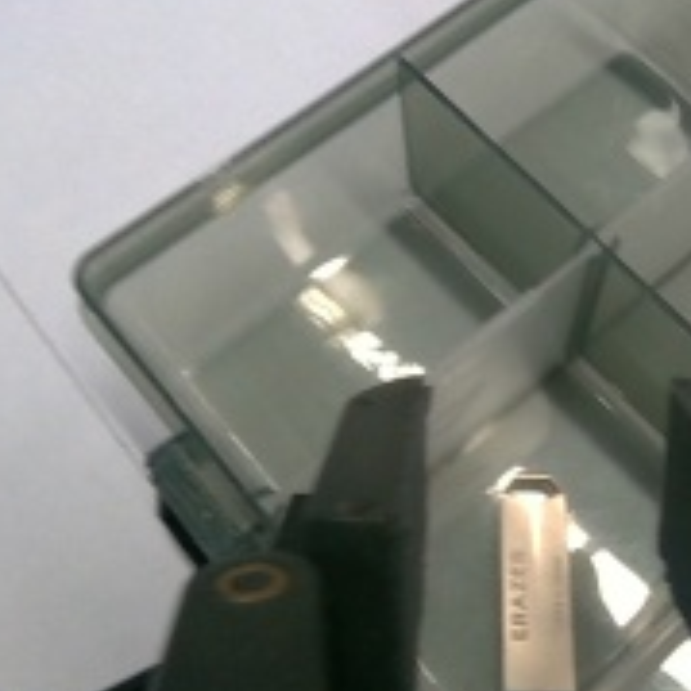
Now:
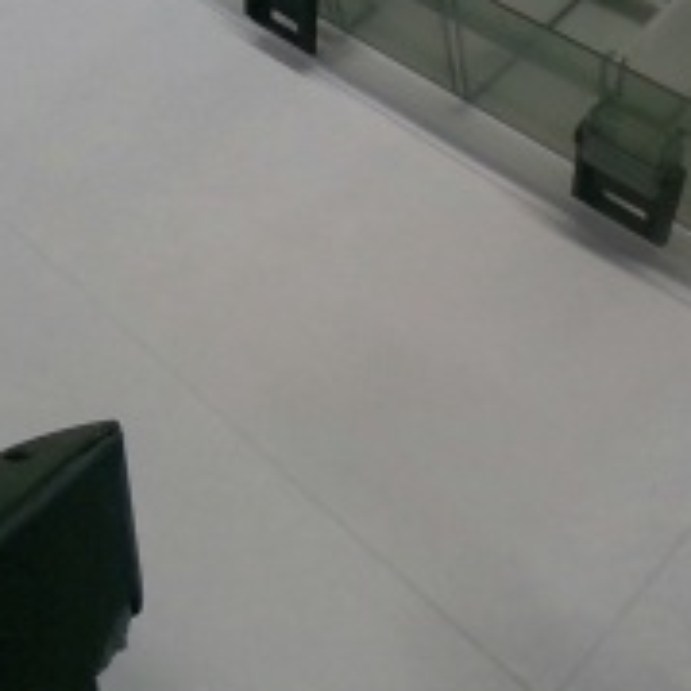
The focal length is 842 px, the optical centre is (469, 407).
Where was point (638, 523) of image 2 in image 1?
out of view
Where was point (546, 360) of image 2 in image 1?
out of view
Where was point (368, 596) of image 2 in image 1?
out of view
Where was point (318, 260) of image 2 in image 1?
out of view
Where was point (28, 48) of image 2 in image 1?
out of view
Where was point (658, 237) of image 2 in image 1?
out of view
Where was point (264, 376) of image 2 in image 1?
out of view
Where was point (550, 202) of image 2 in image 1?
out of view
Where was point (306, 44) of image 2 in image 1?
hidden
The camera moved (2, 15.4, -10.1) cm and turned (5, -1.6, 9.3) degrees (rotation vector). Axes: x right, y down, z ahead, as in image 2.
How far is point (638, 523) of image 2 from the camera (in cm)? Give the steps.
Same point in image 1: out of view, so can't triangulate
Depth by eye: about 18.0 cm
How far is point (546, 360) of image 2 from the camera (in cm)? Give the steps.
Same point in image 1: out of view, so can't triangulate
Depth by eye: about 19.8 cm
